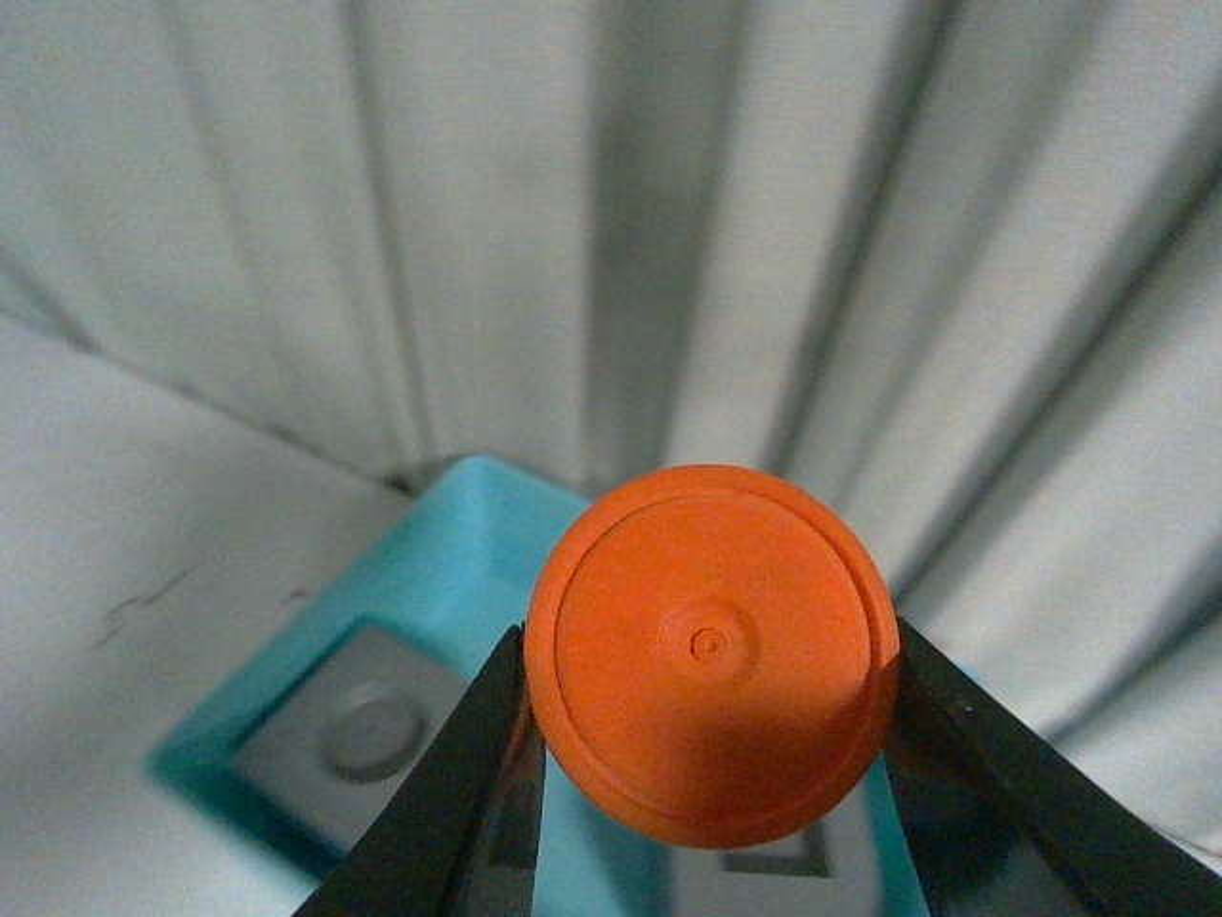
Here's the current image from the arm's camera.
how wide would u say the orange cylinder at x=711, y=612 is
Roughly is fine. It measures about 43 mm.
